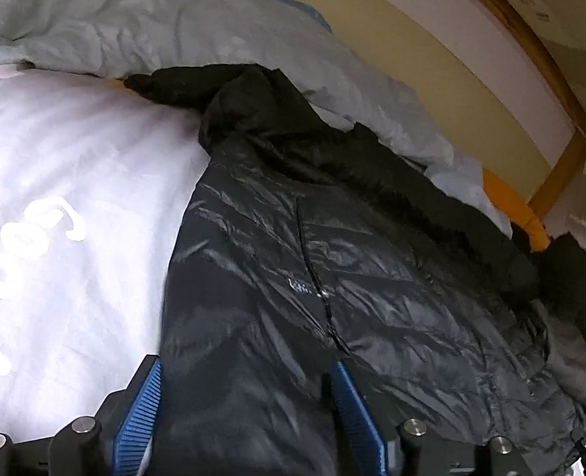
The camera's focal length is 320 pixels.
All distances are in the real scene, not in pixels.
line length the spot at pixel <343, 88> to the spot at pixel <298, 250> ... 51.4 centimeters
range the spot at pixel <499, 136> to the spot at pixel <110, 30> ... 132.7 centimeters
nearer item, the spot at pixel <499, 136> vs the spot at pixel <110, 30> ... the spot at pixel <110, 30>
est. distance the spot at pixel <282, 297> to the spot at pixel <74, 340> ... 11.2 centimeters
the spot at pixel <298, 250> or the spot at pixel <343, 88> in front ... the spot at pixel <298, 250>
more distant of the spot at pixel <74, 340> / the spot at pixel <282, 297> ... the spot at pixel <282, 297>
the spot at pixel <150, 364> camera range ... 9.8 centimeters
